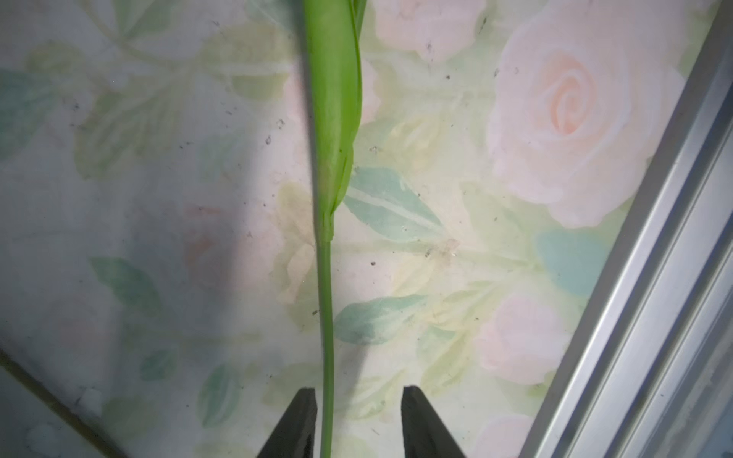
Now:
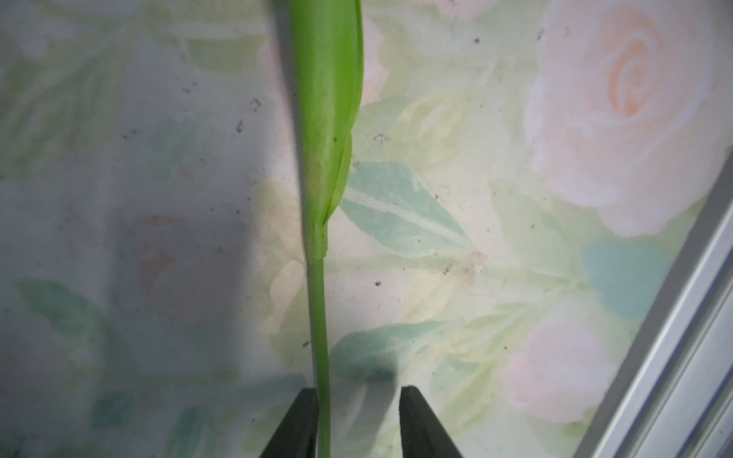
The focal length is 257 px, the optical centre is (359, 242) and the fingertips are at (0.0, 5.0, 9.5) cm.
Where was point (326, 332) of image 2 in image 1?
[331, 303]
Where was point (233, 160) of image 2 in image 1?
[262, 165]
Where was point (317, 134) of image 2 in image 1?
[327, 146]
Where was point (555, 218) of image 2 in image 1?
[513, 212]
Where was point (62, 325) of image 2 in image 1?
[123, 294]
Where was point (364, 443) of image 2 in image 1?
[361, 398]
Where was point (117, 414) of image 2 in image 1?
[161, 369]
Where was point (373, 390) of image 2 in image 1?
[369, 352]
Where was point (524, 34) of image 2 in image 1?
[483, 72]
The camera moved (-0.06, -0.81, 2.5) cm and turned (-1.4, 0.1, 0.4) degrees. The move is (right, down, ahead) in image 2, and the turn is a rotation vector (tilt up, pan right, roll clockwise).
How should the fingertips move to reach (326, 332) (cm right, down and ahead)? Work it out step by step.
Match in image 1: (331, 303)
Lens distortion: small
Corrected for the turn = (331, 303) rotated by (1.4, -0.1, -0.4) degrees = (331, 297)
Shift in y = 297 - 332 = -35 px
Pixels from centre = 297 - 242 = 55 px
Depth = (focal length * move down - pixels from centre * move ahead) / shift = (257 * (-0.81) - 55 * 2.5) / (-35) = (-208.17 - 137.5) / (-35) = -345.67 / (-35) = 9.9 cm
Right of the camera: about -1.2 cm
Down from the camera: about 3.2 cm
Offset = (right, down, depth) - fingertips = (-1.2, 3.2, 9.9) - (0.0, 5.0, 9.5) = (-1.2, -1.8, 0.4) cm
Is that point where the fingertips would close? maybe
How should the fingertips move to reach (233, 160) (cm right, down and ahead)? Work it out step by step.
Match in image 1: (262, 165)
Lens distortion: small
Corrected for the turn = (262, 165) rotated by (1.4, -0.1, -0.4) degrees = (260, 159)
Shift in x = 260 - 233 = 27 px
Pixels from centre = 260 - 359 = -99 px
Depth = (focal length * move right - pixels from centre * move ahead) / shift = (257 * (-0.06) - (-99) * 2.5) / 27 = (-15.42 - (-247.5)) / 27 = 232.08 / 27 = 8.6 cm
Right of the camera: about -4.2 cm
Down from the camera: about -2.6 cm
Offset = (right, down, depth) - fingertips = (-4.2, -2.6, 8.6) - (0.0, 5.0, 9.5) = (-4.2, -7.6, -0.9) cm
Is that point where the fingertips would close? no
